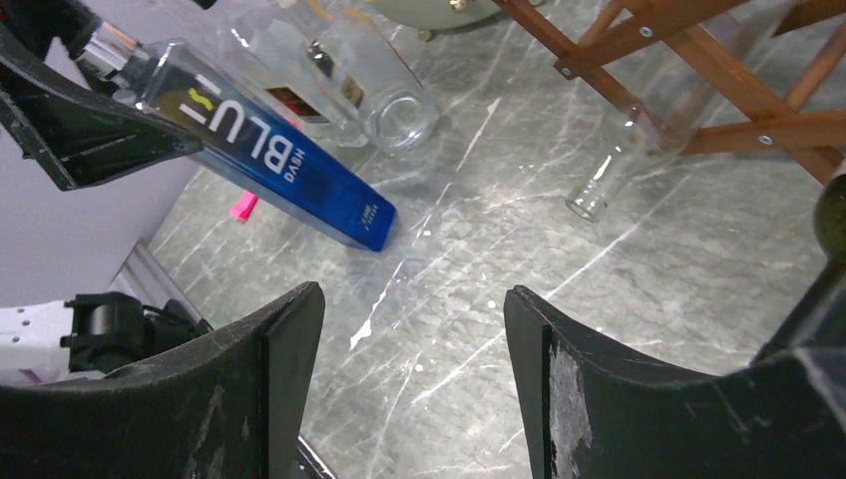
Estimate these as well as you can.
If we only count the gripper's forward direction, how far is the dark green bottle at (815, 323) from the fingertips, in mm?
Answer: 30 millimeters in the pointing direction.
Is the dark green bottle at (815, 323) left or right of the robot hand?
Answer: I'd say right.
